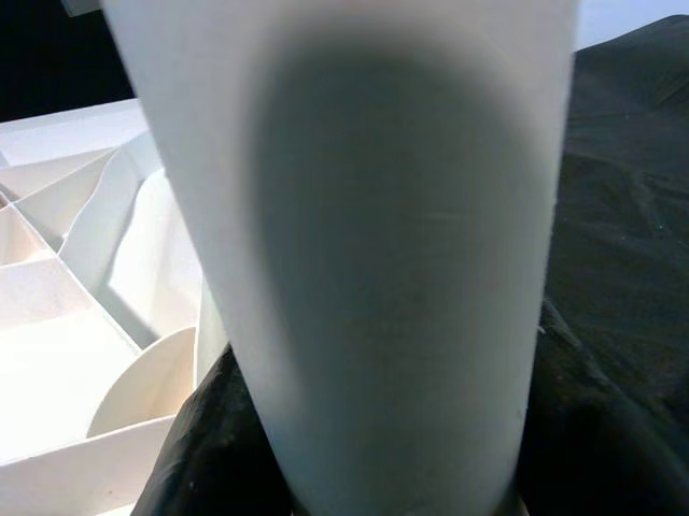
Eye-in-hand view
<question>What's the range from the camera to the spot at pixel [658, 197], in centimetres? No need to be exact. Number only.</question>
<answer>28</answer>
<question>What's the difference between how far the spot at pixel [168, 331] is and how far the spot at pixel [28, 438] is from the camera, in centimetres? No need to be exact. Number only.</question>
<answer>5</answer>
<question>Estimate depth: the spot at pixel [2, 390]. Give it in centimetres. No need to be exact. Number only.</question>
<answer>18</answer>
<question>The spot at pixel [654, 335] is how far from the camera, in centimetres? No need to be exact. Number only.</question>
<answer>19</answer>
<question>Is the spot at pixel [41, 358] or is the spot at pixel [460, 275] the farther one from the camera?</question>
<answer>spot at pixel [41, 358]</answer>
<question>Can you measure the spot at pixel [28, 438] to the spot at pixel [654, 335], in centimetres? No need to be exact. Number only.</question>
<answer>26</answer>
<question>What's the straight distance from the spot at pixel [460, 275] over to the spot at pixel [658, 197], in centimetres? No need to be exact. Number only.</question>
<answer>30</answer>
